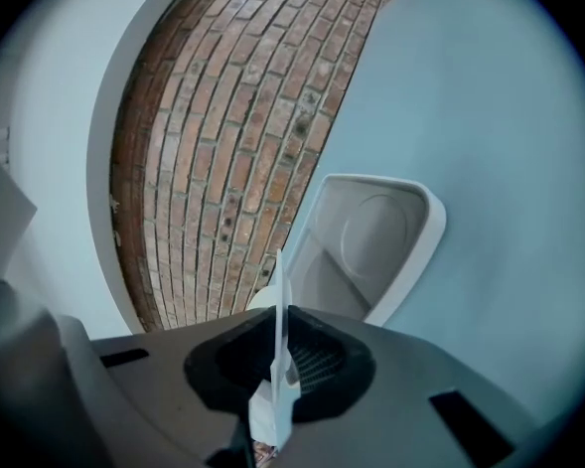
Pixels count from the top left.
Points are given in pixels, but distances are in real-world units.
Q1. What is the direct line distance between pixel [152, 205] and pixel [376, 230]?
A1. About 62.9 cm apart.

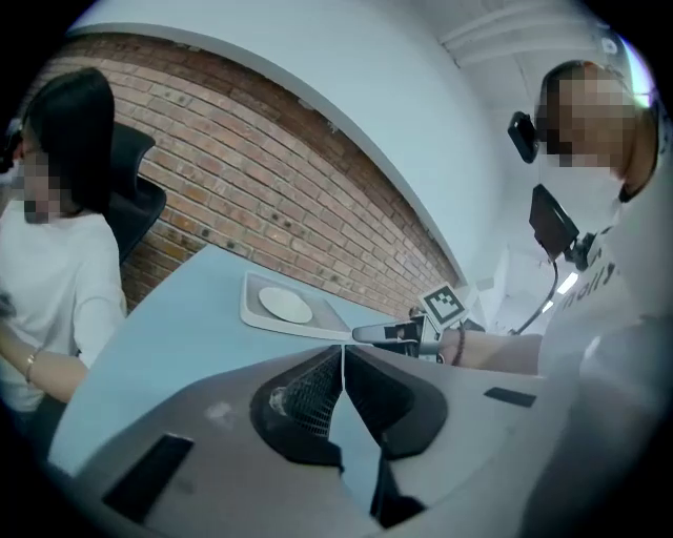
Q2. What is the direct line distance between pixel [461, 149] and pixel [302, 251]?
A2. About 128.0 cm apart.

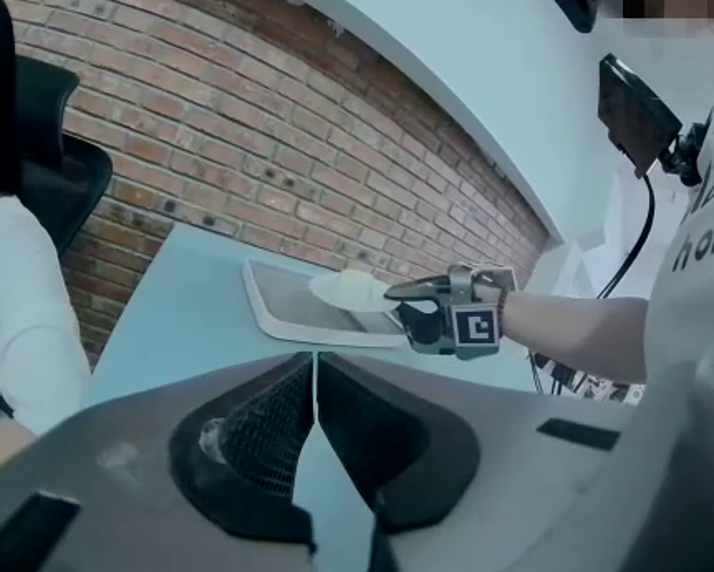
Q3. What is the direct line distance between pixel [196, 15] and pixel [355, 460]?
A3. About 82.2 cm apart.

